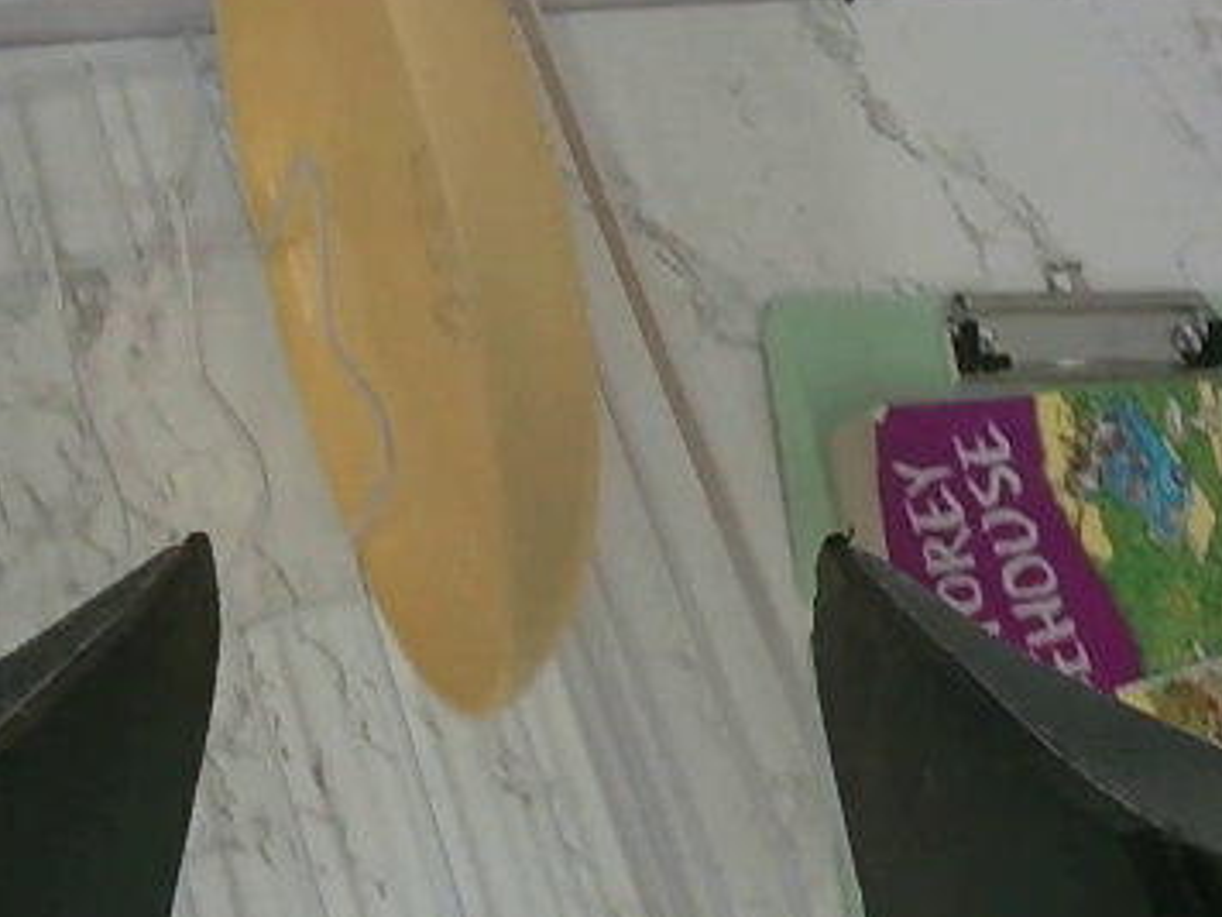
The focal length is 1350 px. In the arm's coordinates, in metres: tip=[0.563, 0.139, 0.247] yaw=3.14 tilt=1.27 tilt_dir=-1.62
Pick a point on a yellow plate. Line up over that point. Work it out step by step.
Yellow plate: pixel (399, 358)
Where the gripper would land: (387, 803)
Error right in the image: about -0.006 m
Error up in the image: about 0.085 m
Image right, in the arm's axes = (cos(yaw), sin(yaw)) = (cos(3.14), sin(3.14)) = (-1.000, 0.002)
Image up, in the arm's axes = (-sin(yaw), cos(yaw)) = (-0.002, -1.000)
Move = error right * image right + error up * image up = -0.006 * (-1.000, 0.002) + 0.085 * (-0.002, -1.000) = (0.006, -0.085) m
Target = tip + move = (0.563, 0.139) + (0.006, -0.085) = (0.569, 0.054) m
Length of the move = sqrt(0.006^2 + (-0.085)^2) = 0.085 m
Lined up before the move (within 0.02 m)? 0.085 >= 0.02, so no
